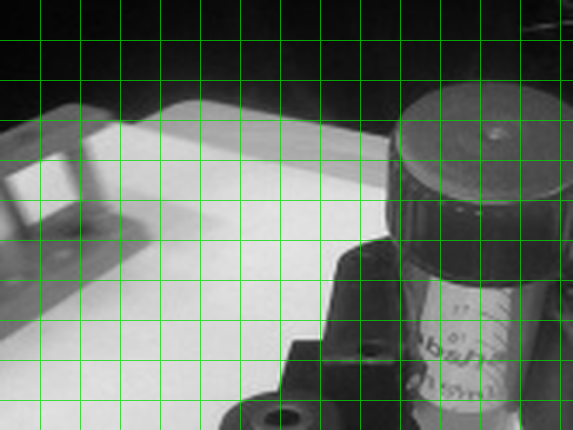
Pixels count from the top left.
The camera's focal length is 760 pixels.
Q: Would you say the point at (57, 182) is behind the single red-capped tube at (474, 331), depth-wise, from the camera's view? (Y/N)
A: Y
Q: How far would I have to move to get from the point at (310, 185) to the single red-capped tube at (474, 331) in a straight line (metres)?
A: 0.418
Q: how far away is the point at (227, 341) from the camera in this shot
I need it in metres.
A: 0.372
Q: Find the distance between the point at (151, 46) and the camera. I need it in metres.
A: 1.573
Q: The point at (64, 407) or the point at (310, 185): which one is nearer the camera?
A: point at (64, 407)
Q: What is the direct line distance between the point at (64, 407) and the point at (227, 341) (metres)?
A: 0.079
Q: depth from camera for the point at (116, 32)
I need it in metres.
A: 1.502
